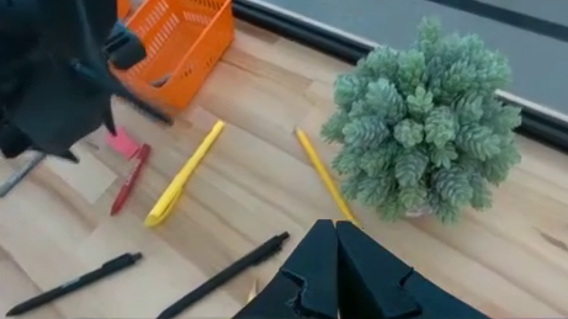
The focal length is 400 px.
Need depth of the spot at pixel <327, 112> from the camera. Tell me briefly.
It's 43.3cm away.
Compute the depth of the spot at pixel <237, 58> in camera coordinates. Tell me briefly.
Around 50.4cm.
Tell which is farther away: the spot at pixel <413, 244> or the spot at pixel <392, 160>. Tell me briefly.
The spot at pixel <413, 244> sits farther back.
Could you tell me how far apart the spot at pixel <408, 229> and the spot at pixel <327, 112> really are? Tell me briefly.
The distance is about 15.4cm.
Which is closer: the spot at pixel <440, 240>, the spot at pixel <414, 54>? Tell me briefly.
The spot at pixel <414, 54>, by the look of it.
Quick one: depth of the spot at pixel <408, 229>? Tell me briefly.
It's about 35.3cm away.
